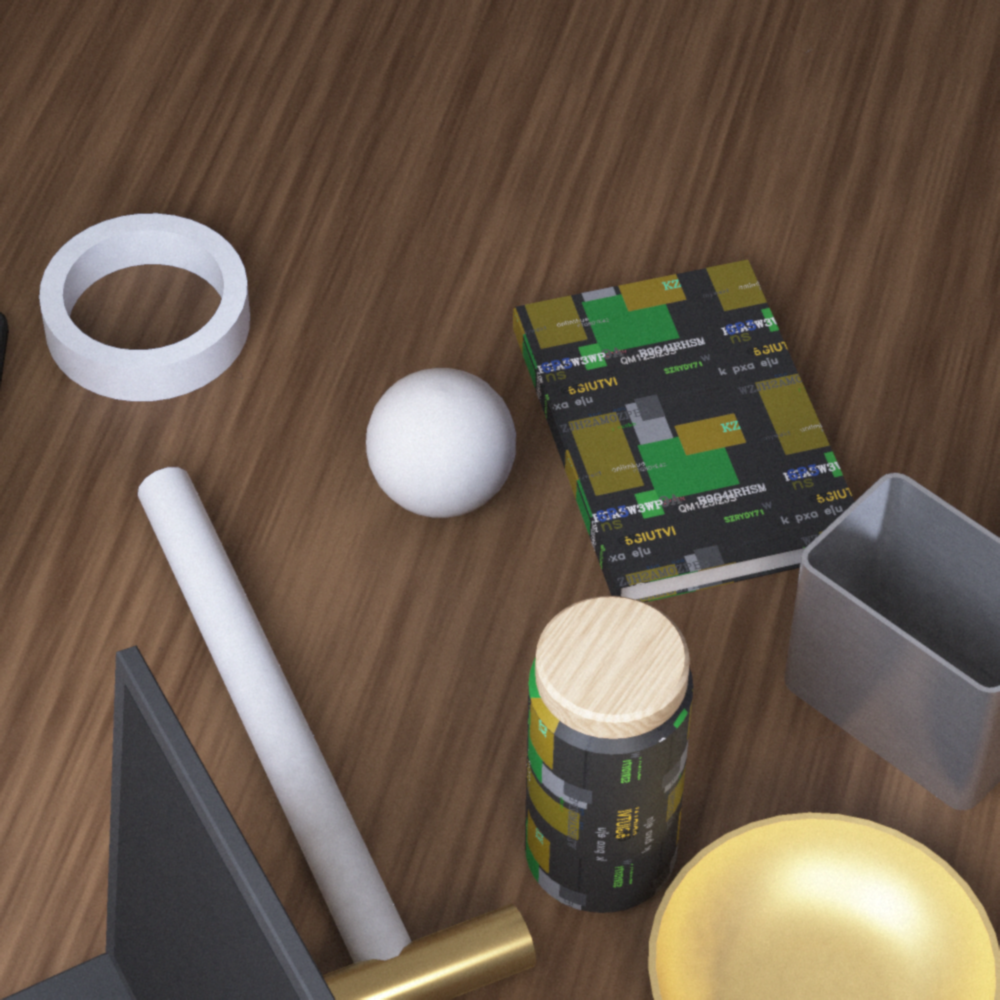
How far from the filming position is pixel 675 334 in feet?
4.613

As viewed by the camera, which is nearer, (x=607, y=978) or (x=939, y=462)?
(x=607, y=978)

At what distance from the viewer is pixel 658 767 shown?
1.150 meters

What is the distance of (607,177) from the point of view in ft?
4.888

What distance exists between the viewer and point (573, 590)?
4.376 feet

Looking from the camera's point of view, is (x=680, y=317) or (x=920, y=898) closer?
(x=920, y=898)

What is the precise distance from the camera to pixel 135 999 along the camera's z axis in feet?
3.897

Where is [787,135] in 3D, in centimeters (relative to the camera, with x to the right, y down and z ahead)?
(14.5, -18.4, 150.8)

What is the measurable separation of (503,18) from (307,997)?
0.717 meters

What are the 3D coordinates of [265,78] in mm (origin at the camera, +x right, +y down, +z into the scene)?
(-120, -216, 1531)

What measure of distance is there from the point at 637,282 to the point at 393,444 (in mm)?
177

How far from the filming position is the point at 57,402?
55.06 inches

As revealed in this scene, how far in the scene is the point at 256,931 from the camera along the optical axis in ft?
3.303

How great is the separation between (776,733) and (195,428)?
31.0 centimetres

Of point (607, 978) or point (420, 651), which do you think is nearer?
point (607, 978)

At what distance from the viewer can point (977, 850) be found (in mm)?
1252

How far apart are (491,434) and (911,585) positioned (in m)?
0.196

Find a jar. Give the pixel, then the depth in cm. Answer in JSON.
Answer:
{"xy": [606, 753], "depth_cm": 113.2}

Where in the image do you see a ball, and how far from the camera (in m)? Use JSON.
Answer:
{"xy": [441, 442], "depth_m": 1.308}
